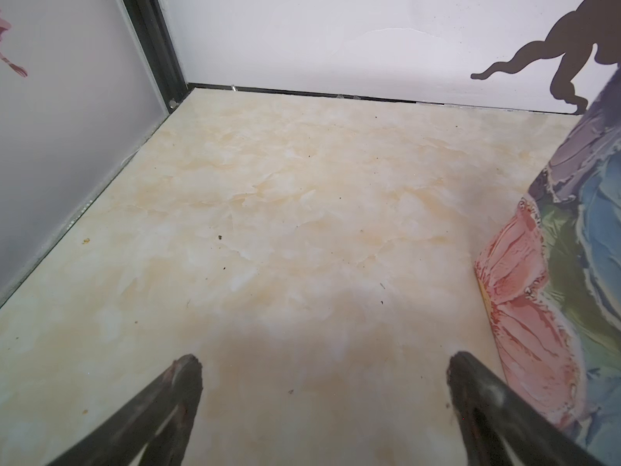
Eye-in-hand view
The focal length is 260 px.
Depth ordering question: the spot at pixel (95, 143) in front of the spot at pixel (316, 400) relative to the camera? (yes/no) No.
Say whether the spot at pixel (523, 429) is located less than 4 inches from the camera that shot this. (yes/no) Yes.
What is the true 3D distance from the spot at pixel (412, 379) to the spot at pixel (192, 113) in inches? 14.5
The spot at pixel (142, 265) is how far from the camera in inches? 8.3
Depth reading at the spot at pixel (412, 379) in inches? 6.3
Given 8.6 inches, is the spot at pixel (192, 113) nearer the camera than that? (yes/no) No.
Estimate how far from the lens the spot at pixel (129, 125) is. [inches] 14.3
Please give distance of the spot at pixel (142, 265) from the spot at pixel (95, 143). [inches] 8.0
